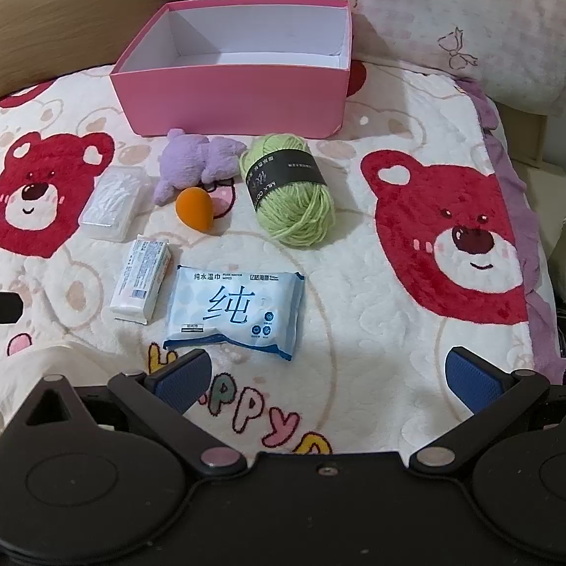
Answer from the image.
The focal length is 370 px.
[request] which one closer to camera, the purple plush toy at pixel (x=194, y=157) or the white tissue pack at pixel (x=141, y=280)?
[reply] The white tissue pack is the nearer one.
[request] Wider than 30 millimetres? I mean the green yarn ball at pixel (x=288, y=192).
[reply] yes
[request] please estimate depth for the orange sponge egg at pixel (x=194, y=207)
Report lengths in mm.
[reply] The depth is 338 millimetres.
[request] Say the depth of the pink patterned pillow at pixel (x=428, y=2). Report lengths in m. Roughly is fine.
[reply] It's roughly 0.42 metres from the lens.
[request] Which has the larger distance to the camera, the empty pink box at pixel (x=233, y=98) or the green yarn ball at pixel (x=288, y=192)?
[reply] The empty pink box.
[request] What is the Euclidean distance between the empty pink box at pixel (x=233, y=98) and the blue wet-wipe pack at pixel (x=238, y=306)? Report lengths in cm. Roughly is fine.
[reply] Roughly 24 centimetres in a straight line.
